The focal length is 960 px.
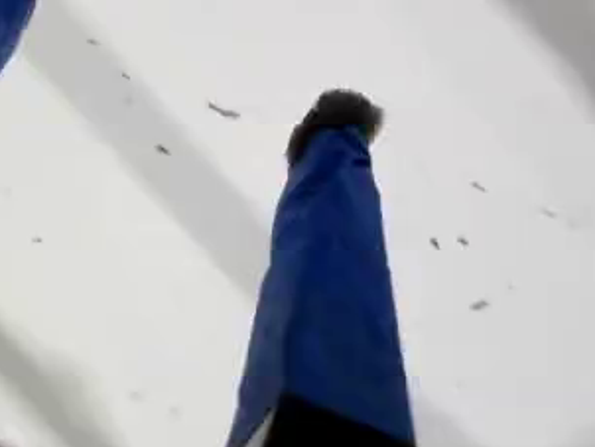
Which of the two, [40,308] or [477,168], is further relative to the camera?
[40,308]

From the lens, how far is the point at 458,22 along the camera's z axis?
236mm

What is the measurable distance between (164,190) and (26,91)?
5.5 cm

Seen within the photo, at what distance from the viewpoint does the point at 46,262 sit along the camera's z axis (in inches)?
14.47

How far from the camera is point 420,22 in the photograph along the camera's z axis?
24.0cm

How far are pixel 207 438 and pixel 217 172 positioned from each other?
13.7 centimetres

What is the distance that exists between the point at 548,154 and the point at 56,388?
256 millimetres

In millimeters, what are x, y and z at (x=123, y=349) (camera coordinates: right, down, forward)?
(-69, 50, 381)

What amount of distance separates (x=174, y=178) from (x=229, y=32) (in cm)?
6.2

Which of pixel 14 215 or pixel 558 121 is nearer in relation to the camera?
pixel 558 121

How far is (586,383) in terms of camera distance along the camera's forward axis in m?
0.293

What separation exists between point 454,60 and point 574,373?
109 mm

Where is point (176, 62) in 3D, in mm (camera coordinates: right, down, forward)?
(-36, -48, 281)

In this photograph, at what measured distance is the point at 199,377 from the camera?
1.214ft

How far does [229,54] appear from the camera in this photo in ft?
0.891

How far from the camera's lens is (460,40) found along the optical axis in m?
0.239

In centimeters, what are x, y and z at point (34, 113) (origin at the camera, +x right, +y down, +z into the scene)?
(-8.7, -3.7, 31.9)

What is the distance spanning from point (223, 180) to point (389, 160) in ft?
0.192

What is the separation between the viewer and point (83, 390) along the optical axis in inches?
16.18

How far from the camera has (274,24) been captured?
25.9 centimetres

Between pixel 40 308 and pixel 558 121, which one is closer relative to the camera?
pixel 558 121
